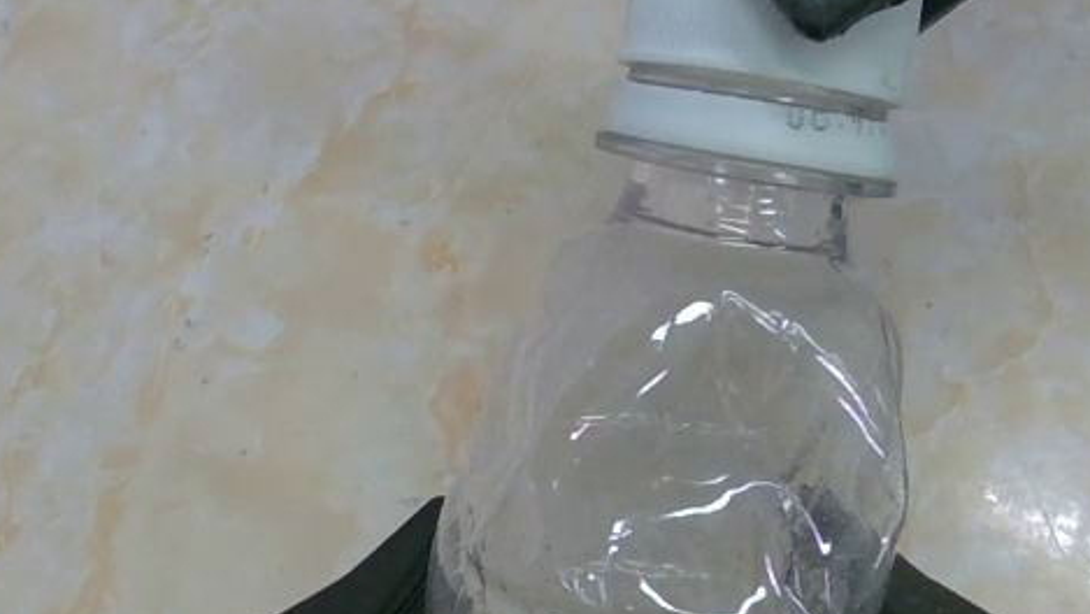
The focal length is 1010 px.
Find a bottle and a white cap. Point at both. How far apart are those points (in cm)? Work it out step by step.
Bottle: pixel (677, 505), depth: about 9.2 cm
White cap: pixel (703, 17), depth: about 9.2 cm
Difference across the image: about 4.5 cm
Depth difference = 9.2 - 9.2 = 0.0 cm
Straight-line distance = sqrt(difference across the image^2 + depth difference^2) = sqrt(4.5^2 + 0.0^2) = 4.5 cm
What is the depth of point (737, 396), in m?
0.094
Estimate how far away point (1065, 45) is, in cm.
28.5
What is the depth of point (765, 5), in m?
0.091
